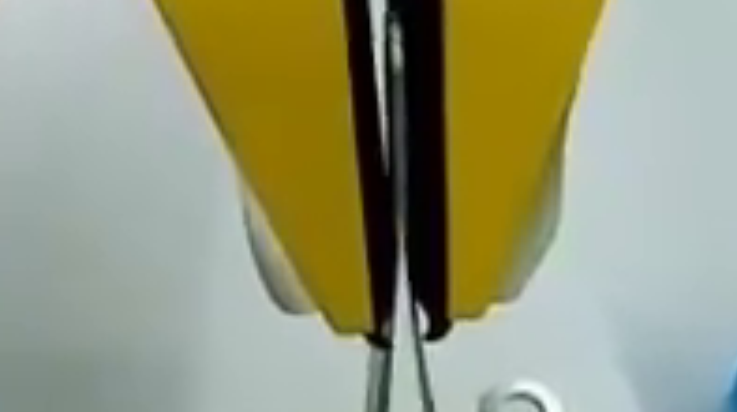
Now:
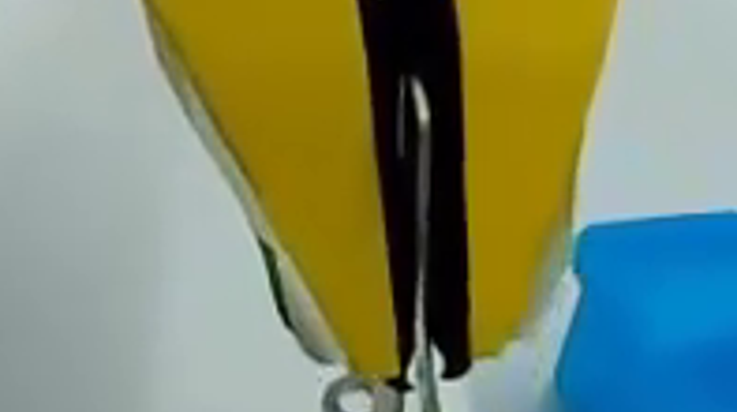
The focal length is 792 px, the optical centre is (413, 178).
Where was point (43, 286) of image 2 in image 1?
[142, 265]
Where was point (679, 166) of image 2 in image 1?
out of view
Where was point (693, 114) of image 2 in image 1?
out of view
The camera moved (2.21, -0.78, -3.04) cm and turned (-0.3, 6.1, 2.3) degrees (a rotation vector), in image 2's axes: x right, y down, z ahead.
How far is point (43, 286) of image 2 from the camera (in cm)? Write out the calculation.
Match in image 1: (142, 265)
Lens distortion: too large to triangulate
Depth ≈ 23.1 cm
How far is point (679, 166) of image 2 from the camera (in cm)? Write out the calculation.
Match in image 1: out of view, so can't triangulate
Depth ≈ 33.6 cm
